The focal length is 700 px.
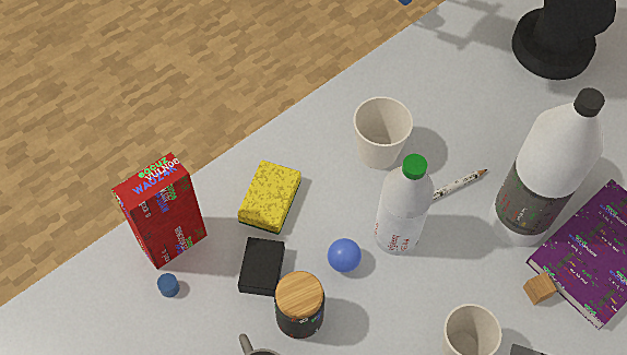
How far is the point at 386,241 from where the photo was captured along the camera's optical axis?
97.6cm

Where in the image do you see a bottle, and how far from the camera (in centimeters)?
(548, 169), 82.8 centimeters

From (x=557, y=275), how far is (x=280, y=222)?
40.1 cm

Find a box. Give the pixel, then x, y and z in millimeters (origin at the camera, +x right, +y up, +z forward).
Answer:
(162, 210), at (-188, -41, 878)

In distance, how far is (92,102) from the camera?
2.203 m

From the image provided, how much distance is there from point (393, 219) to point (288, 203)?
0.586ft

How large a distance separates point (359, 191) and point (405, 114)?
13.6 cm

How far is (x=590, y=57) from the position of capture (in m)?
1.146

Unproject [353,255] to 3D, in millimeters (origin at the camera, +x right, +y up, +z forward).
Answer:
(55, -107, 954)

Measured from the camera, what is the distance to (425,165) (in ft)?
2.757

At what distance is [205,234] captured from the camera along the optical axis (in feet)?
3.309

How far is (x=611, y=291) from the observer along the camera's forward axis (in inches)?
37.63

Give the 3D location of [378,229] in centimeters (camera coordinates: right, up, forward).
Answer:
(9.2, -7.4, 97.4)

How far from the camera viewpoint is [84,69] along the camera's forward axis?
226.5 cm

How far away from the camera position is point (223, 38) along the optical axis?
2.336 metres
